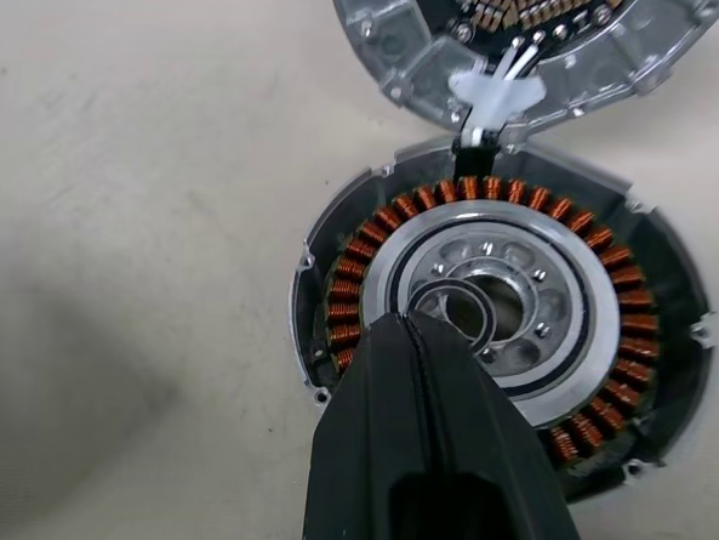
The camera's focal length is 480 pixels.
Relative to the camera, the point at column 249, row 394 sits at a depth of 126 millimetres.
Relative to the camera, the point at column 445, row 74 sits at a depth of 116 millimetres.
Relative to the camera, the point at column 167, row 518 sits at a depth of 113 millimetres.
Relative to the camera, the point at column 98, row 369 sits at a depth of 133 millimetres.
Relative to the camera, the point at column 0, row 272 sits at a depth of 152 millimetres.
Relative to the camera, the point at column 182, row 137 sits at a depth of 174 millimetres.
